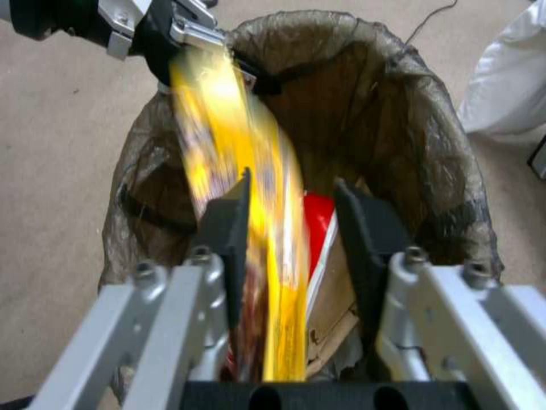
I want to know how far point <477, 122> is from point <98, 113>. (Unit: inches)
The straight-line distance between point <477, 122> and point <98, 113> is 47.0 in.

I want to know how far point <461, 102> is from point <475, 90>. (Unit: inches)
The straight-line distance between point <461, 102> and point <475, 90> is 3.0 in.

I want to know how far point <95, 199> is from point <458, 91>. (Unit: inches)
The straight-line distance between point <95, 199> and point <458, 91> is 45.7 in.

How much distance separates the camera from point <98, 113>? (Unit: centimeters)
Seen from the camera, point <98, 113> lies at a depth of 90.7 cm.

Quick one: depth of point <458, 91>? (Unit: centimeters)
In this image, the depth of point <458, 91> is roughly 95.5 cm.

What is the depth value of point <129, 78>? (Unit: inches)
The z-distance from the camera to point <129, 78> is 39.9 in.

